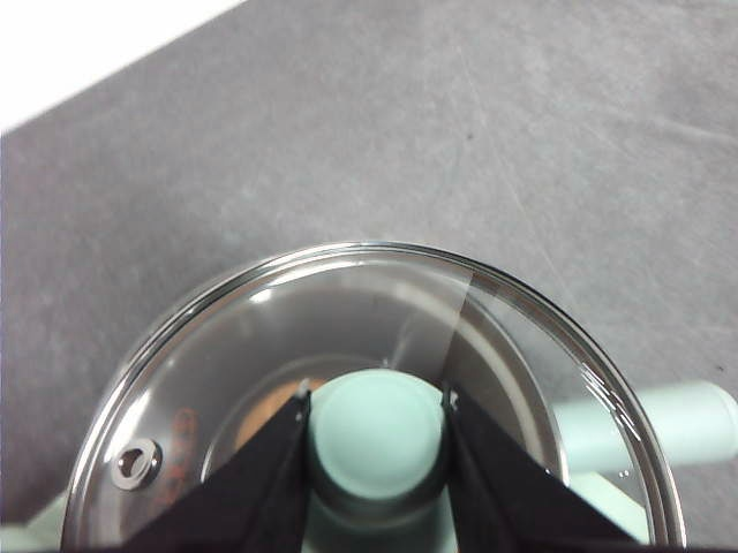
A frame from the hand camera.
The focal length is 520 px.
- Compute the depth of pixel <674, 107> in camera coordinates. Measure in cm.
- roughly 47.4 cm
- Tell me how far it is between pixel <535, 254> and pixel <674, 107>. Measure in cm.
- roughly 22.0 cm
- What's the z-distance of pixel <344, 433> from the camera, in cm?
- roughly 10.6 cm
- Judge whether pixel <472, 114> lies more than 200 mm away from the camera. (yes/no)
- yes
